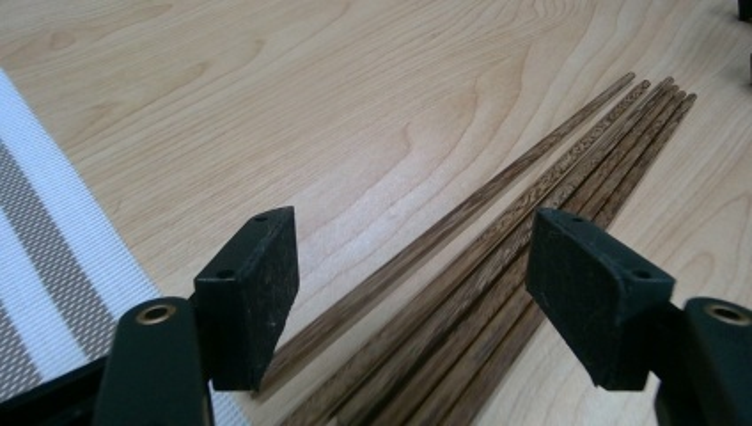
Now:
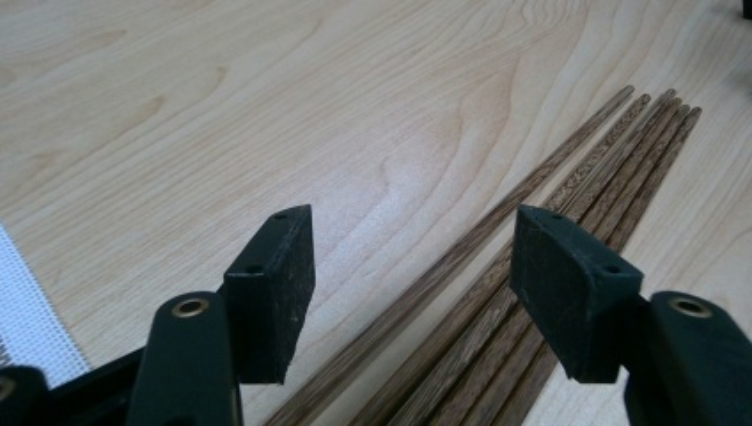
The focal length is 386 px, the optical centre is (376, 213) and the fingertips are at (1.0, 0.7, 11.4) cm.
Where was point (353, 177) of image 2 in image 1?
[379, 137]
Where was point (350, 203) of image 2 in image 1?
[376, 158]
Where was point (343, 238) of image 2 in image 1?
[370, 187]
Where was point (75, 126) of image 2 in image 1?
[129, 84]
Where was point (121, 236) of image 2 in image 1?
[172, 176]
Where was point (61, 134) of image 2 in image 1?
[117, 89]
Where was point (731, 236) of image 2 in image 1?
[719, 204]
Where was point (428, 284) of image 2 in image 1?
[446, 226]
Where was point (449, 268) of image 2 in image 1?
[465, 214]
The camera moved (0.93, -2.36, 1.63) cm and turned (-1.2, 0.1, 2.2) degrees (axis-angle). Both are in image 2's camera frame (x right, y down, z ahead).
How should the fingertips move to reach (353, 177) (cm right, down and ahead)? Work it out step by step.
Match in image 1: (379, 137)
Lens distortion: small
With the camera's turn undone = (379, 137) rotated by (1.2, -0.1, -2.2) degrees = (375, 129)
Shift in y = 129 - 177 = -48 px
Pixels from centre = 129 - 213 = -84 px
Depth = (focal length · move down - pixels from centre · move ahead) / shift = (386 · (-2.36) - (-84) · 1.63) / (-48) = (-910.96 - (-136.92)) / (-48) = -774.04 / (-48) = 16.1 cm
Right of the camera = (x - centre x) · depth / focal length = (353 - 376) · 16.1 / 386 = -1.0 cm
Down from the camera = (y - centre y) · depth / focal length = (177 - 213) · 16.1 / 386 = -1.5 cm
From the fingertips = (right, down, depth) - fingertips = (-1.0, -1.5, 16.1) - (1.0, 0.7, 11.4) = (-2.0, -2.2, 4.7) cm
Would closing now pinch that exact spot? no
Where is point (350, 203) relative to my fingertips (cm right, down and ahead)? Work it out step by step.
Match in image 1: (376, 158)
Lens distortion: small
With the camera's turn undone = (376, 158) rotated by (1.2, -0.1, -2.2) degrees = (373, 150)
Shift in y = 150 - 203 = -53 px
Pixels from centre = 150 - 213 = -63 px
Depth = (focal length · move down - pixels from centre · move ahead) / shift = (386 · (-2.36) - (-63) · 1.63) / (-53) = (-910.96 - (-102.69)) / (-53) = -808.27 / (-53) = 15.3 cm
Right of the camera = (x - centre x) · depth / focal length = (350 - 376) · 15.3 / 386 = -1.0 cm
Down from the camera = (y - centre y) · depth / focal length = (203 - 213) · 15.3 / 386 = -0.4 cm
From the fingertips = (right, down, depth) - fingertips = (-1.0, -0.4, 15.3) - (1.0, 0.7, 11.4) = (-2.0, -1.1, 3.9) cm
Would closing now pinch that exact spot? no
